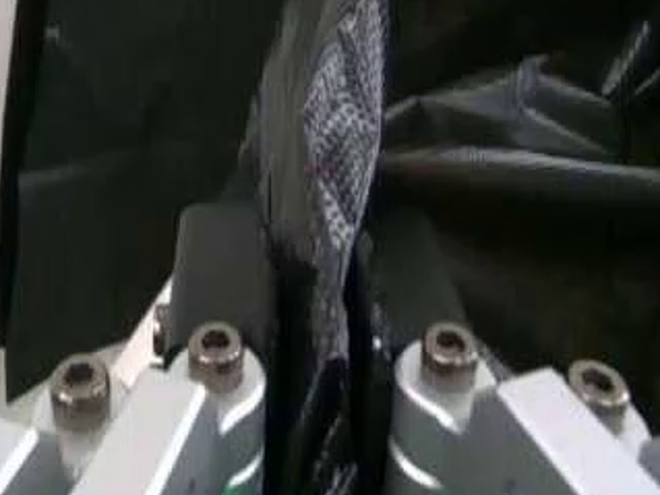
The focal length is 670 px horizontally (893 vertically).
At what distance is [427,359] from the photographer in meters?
0.09

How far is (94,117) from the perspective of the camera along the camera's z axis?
0.35 m

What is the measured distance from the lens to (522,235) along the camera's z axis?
0.15 m

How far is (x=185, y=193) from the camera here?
0.42 meters

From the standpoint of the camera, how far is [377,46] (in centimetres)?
11.0

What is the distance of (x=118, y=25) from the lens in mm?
338

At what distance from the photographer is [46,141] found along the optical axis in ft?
1.09

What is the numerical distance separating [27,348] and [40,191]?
78mm

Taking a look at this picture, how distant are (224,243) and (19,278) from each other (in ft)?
0.95

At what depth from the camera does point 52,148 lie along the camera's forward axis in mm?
337

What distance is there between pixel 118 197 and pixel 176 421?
329 millimetres

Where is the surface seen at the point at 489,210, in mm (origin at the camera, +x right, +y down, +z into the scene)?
(33, -6, 147)

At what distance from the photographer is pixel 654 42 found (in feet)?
0.51

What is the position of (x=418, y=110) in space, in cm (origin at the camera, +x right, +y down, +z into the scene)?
(1.8, -2.1, 14.1)

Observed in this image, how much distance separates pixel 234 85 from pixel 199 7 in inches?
1.94

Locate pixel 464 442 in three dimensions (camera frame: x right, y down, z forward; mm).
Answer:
(16, 17, 85)
